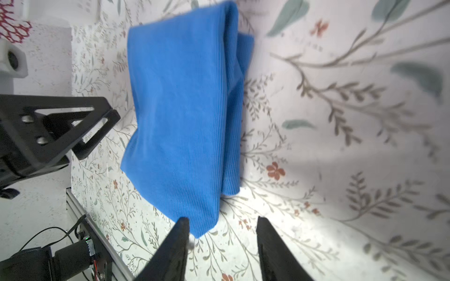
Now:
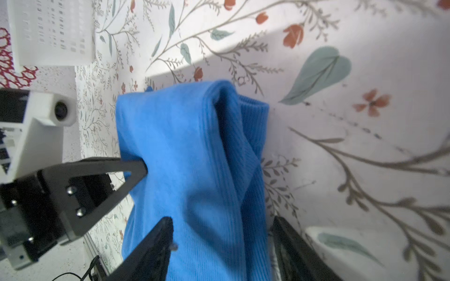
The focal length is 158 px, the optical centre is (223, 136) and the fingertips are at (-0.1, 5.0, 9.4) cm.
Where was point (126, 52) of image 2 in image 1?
[136, 11]
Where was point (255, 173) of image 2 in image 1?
[238, 83]
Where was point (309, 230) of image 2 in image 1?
[277, 122]
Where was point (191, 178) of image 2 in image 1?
[197, 78]
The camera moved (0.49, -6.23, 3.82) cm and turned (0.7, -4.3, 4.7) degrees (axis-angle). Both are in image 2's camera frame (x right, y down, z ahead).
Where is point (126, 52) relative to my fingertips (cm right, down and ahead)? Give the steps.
In image 1: (136, 11)
Lens distortion: small, but non-square pixels can throw off triangulation
Depth ≈ 23.0 cm
Right of the camera ≈ -14.3 cm
Down from the camera ≈ -11.5 cm
Offset = (right, down, depth) - fingertips = (-14.3, -11.5, 23.0) - (-0.1, 5.0, 9.4) = (-14.2, -16.5, 13.6) cm
Would closing now pinch that exact spot? no
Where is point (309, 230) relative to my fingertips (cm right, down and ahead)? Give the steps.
In image 1: (277, 122)
Lens distortion: small
With the camera's turn undone = (277, 122) rotated by (-0.7, 4.3, -4.7) degrees = (289, 119)
Parallax in y = 119 - 230 = -111 px
Pixels from centre = 119 - 136 = -17 px
Depth = (focal length · move down - pixels from centre · move ahead) / parallax = (158 · (-6.23) - (-17) · 3.82) / (-111) = (-984.34 - (-64.94)) / (-111) = -919.4 / (-111) = 8.3 cm
Right of the camera ≈ 4.5 cm
Down from the camera ≈ 4.6 cm
Offset = (right, down, depth) - fingertips = (4.5, 4.6, 8.3) - (-0.1, 5.0, 9.4) = (4.6, -0.4, -1.1) cm
Would closing now pinch that exact spot? maybe
